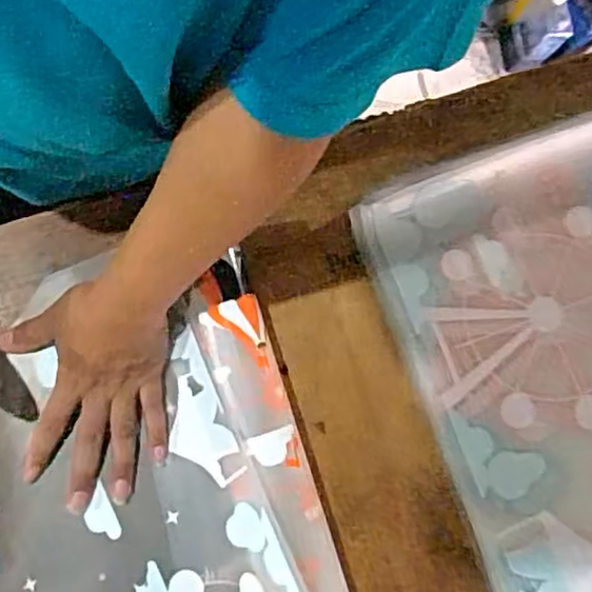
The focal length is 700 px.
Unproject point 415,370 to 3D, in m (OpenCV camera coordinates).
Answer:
(0.095, 0.056, 0.618)

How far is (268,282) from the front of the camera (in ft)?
2.04

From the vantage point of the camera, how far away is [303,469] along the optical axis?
1.848 feet

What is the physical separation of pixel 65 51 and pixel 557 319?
0.48 metres

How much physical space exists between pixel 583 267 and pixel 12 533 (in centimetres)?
52.2

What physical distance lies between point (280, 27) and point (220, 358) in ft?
1.03

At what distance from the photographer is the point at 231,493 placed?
1.889ft

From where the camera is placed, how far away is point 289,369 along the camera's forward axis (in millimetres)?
616

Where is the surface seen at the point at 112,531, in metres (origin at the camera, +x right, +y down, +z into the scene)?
(-0.151, 0.182, 0.583)

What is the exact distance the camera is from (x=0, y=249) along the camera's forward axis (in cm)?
58.7

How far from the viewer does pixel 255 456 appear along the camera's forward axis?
0.55 meters

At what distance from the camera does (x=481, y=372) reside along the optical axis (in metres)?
0.62

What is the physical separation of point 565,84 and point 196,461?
0.47m

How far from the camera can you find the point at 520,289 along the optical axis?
0.63 m

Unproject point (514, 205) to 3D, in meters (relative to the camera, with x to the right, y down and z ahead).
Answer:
(0.188, -0.085, 0.634)

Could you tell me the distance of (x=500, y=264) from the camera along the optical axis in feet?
2.07

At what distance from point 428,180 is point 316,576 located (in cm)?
32.4

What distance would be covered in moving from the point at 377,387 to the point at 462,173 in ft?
0.65
